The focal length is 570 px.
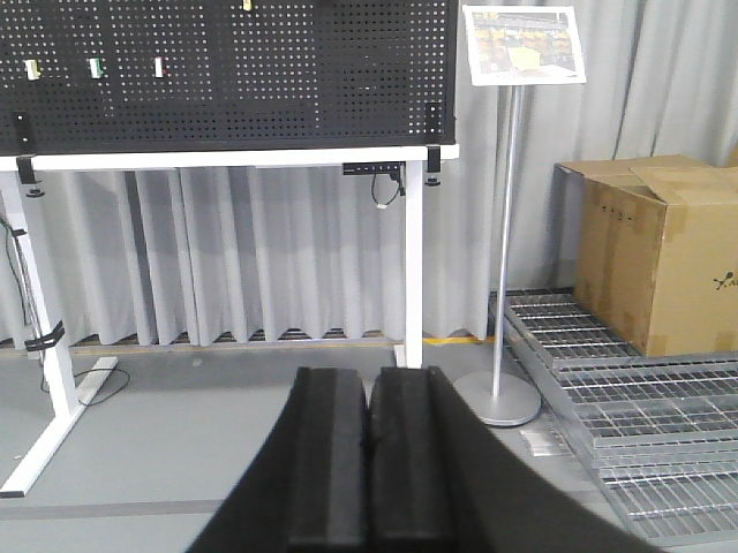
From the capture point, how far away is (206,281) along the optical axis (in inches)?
80.34

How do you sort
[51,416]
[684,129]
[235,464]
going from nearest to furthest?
[235,464]
[51,416]
[684,129]

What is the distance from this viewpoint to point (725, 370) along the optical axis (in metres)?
1.626

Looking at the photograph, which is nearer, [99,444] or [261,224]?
[99,444]

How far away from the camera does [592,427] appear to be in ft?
4.738

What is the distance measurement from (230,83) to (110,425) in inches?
43.47

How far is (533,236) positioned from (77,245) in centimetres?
164.2

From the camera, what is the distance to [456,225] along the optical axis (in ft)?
6.577

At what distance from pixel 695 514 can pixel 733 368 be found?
1.696 feet

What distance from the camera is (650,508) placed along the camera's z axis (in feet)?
4.298

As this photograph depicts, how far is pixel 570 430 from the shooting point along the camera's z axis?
4.996ft

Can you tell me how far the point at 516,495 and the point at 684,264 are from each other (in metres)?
1.640

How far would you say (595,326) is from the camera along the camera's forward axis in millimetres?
1821

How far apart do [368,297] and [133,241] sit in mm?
845

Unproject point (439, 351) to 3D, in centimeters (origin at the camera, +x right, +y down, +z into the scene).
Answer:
(26.5, 33.9, 209.0)

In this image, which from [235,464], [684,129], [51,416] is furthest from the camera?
[684,129]

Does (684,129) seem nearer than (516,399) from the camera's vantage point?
No

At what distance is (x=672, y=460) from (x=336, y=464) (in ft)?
5.161

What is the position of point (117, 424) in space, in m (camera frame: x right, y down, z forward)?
(-0.737, 0.488, 1.702)

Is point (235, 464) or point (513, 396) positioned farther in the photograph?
point (513, 396)

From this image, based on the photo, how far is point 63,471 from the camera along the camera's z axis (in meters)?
1.515

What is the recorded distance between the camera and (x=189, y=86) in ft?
3.912

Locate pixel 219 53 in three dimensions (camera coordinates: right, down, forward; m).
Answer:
(-0.301, -0.421, 1.175)
